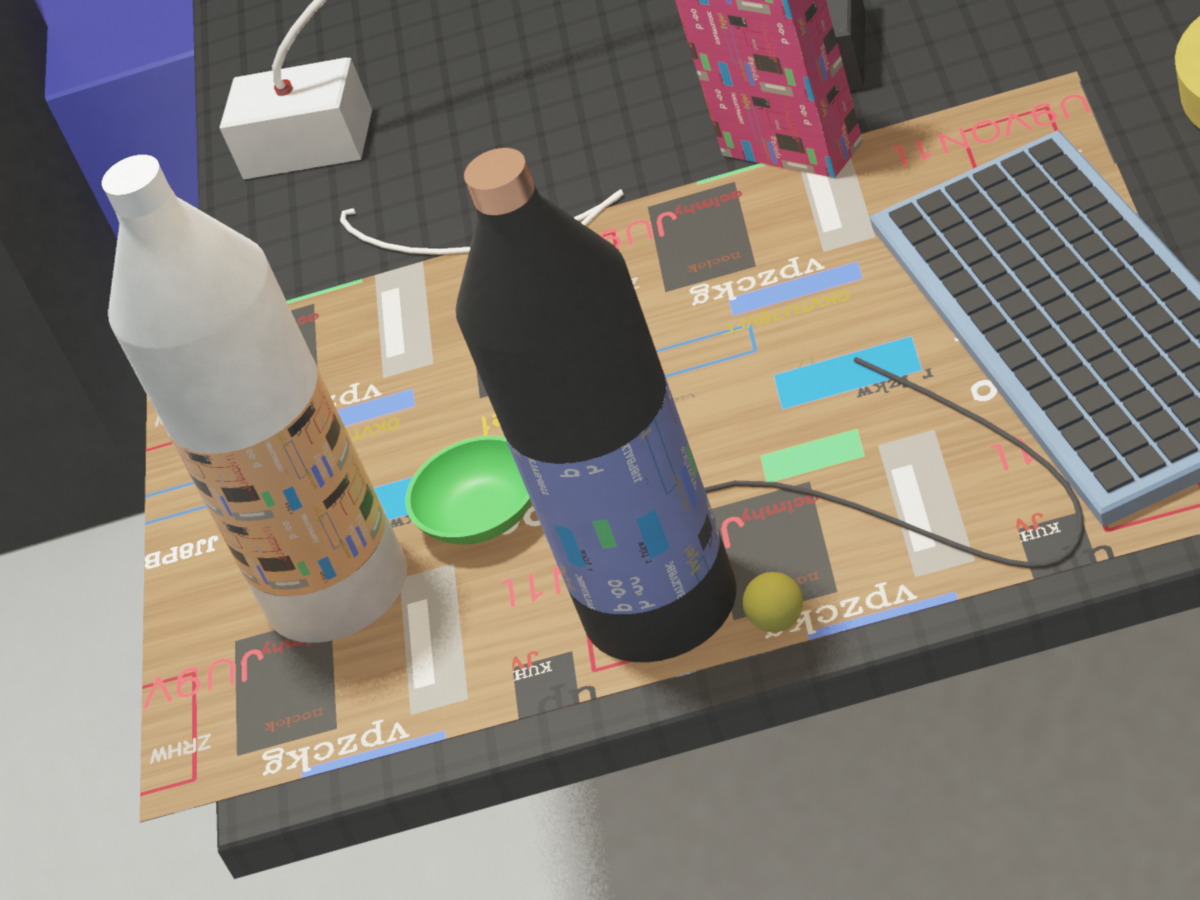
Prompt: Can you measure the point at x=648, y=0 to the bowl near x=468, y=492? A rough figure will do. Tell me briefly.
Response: They're about 0.5 metres apart.

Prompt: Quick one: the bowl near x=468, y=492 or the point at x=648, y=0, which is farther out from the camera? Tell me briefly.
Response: The point at x=648, y=0 lies farther out.

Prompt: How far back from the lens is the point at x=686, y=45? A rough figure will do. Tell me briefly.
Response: Approximately 1.8 metres.

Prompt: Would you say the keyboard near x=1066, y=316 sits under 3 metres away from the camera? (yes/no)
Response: Yes

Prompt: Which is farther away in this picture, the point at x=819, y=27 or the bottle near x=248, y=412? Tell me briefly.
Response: The more distant is the point at x=819, y=27.

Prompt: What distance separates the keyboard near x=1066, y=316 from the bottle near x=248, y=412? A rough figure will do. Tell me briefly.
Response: Just about 0.5 metres.

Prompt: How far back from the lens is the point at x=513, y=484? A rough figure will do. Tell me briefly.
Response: That's 1.6 metres.

